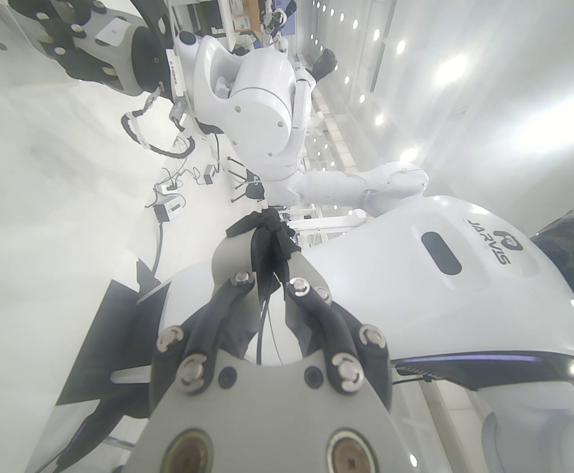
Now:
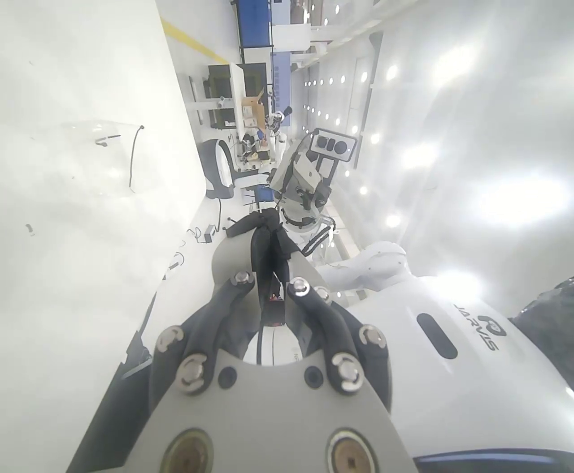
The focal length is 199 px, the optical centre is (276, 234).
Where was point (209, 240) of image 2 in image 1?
[209, 181]
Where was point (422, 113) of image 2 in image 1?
[469, 0]
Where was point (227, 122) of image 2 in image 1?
[214, 29]
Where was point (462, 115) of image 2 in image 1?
[522, 0]
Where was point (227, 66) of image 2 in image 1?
out of view
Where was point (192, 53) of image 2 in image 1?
out of view
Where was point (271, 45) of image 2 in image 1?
out of view
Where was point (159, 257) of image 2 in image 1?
[136, 182]
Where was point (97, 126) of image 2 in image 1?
out of view
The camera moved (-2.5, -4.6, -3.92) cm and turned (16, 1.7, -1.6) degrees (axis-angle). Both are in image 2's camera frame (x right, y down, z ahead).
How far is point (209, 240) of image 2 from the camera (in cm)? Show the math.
Same point in image 1: (209, 181)
Lens distortion: small
Without the rotation = (209, 181) rotated by (-16, -1.7, 1.6) degrees = (206, 236)
Shift in y = 236 - 240 = -4 px, too small to triangulate
Depth: about 251.0 cm
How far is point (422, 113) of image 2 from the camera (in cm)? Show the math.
Same point in image 1: (469, 0)
Lens distortion: small
Without the rotation = (469, 0) rotated by (-16, -1.7, 1.6) degrees = (422, 109)
Shift in y = 109 - 113 = -4 px, too small to triangulate
Depth: about 383.0 cm
